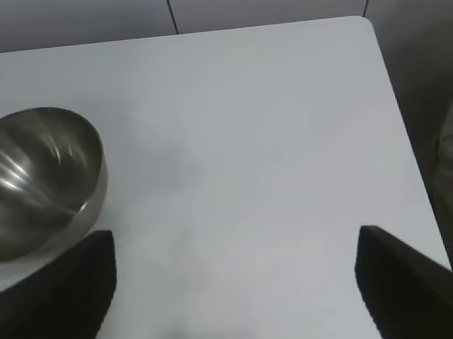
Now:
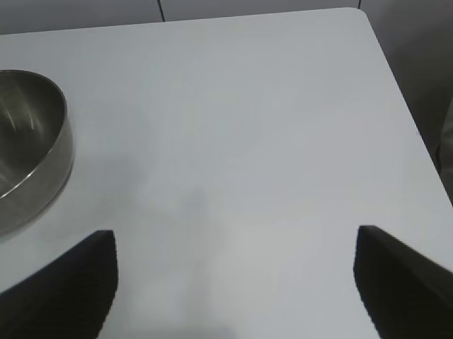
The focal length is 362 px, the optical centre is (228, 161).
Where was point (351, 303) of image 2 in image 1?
[336, 313]
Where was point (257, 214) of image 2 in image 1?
[259, 234]
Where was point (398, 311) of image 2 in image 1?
on the gripper
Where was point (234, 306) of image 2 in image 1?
[240, 317]
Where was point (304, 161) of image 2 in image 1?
[300, 182]
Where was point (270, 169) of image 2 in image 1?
[271, 190]
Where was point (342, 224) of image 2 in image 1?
[332, 243]
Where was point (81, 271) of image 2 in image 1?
on the gripper
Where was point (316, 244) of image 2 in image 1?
[308, 261]
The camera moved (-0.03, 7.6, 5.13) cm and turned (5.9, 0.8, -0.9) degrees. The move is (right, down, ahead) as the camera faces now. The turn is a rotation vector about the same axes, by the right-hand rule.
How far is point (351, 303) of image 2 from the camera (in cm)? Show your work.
In image 1: (336, 313)
Lens distortion: small
Without the rotation = (336, 313) rotated by (-5.9, -0.8, 0.9) degrees = (333, 360)
Parallax in y = 360 - 303 = 57 px
Pixels from centre = 360 - 161 = 199 px
Depth = (focal length * move down - pixels from centre * move ahead) / parallax = (362 * 7.6 - 199 * 5.13) / 57 = (2751.2 - 1020.87) / 57 = 1730.33 / 57 = 30.4 cm
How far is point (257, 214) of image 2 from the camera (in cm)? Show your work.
In image 1: (259, 234)
Lens distortion: small
Without the rotation = (259, 234) rotated by (-5.9, -0.8, 0.9) degrees = (253, 274)
Parallax in y = 274 - 214 = 60 px
Pixels from centre = 274 - 161 = 113 px
Depth = (focal length * move down - pixels from centre * move ahead) / parallax = (362 * 7.6 - 113 * 5.13) / 60 = (2751.2 - 579.69) / 60 = 2171.51 / 60 = 36.2 cm
